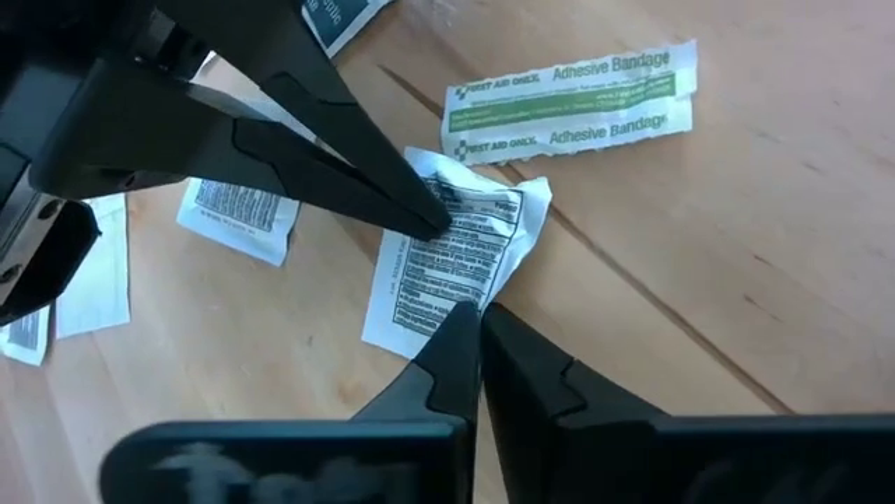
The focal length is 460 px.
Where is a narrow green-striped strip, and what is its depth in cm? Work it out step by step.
Position in the image: (613, 98)
Opposite edges: (450, 124), (674, 87)
Apparent size = √((674 - 450)² + (124 - 87)²) = 227 px
Actual size ≈ 5.4 cm
Depth = focal length · actual size / apparent size = 460 · 5.4 / 227 = 10.9 cm
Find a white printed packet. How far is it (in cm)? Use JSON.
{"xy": [449, 270], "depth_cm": 11.7}
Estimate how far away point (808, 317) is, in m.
0.082
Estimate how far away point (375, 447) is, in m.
0.035
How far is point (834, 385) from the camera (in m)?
0.080
